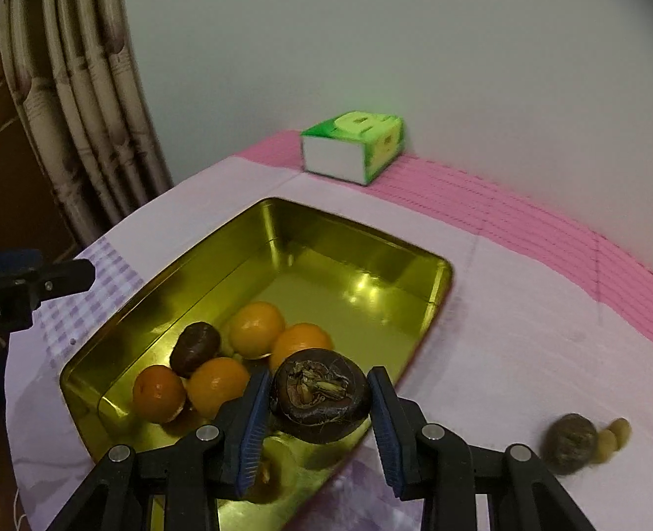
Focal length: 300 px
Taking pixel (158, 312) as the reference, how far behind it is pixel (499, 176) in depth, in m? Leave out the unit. 0.158
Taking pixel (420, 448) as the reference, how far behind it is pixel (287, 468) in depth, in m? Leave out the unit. 0.075
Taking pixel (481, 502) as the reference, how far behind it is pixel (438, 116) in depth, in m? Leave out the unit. 0.256
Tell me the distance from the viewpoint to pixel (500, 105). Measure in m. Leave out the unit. 0.306
